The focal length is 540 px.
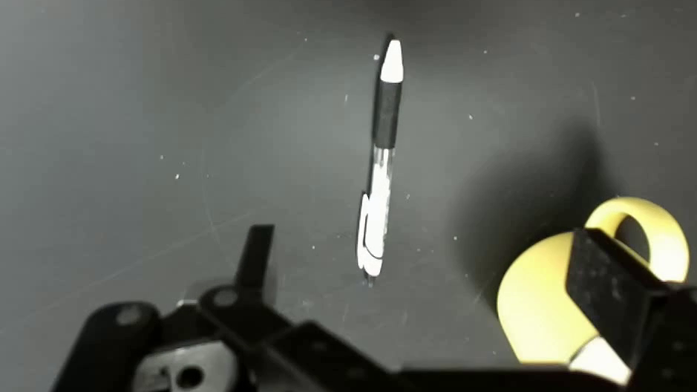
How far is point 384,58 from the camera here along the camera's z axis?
27.1 centimetres

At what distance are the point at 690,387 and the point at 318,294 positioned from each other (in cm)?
25.2

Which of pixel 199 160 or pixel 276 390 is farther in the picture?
pixel 199 160

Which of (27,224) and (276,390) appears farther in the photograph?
(27,224)

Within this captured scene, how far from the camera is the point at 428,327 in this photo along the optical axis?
13.57 inches

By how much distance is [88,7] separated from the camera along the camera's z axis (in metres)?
0.246

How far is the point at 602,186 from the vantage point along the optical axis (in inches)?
12.40

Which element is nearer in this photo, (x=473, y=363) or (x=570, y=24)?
(x=570, y=24)

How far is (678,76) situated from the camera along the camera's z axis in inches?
11.48

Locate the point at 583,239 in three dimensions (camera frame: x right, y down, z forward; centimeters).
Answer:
(6.6, 1.2, 15.6)

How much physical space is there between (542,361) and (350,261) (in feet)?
0.369

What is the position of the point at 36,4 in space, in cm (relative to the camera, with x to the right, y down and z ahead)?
(-14.5, -8.9, 24.3)

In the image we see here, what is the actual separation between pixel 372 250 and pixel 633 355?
19.0 cm

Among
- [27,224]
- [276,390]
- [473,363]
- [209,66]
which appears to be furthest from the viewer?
[473,363]

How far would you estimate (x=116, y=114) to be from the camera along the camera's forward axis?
0.881 ft

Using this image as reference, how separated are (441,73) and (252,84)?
0.096 meters

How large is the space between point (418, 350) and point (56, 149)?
243 millimetres

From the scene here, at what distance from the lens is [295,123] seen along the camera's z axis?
0.280 meters

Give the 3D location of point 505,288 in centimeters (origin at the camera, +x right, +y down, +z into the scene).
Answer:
(9.1, 5.3, 32.1)

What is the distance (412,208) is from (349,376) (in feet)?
0.741

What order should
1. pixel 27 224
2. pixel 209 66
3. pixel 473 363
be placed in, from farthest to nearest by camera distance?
pixel 473 363 → pixel 27 224 → pixel 209 66

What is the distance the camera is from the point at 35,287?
0.305 meters

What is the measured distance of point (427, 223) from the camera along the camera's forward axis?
0.313 m
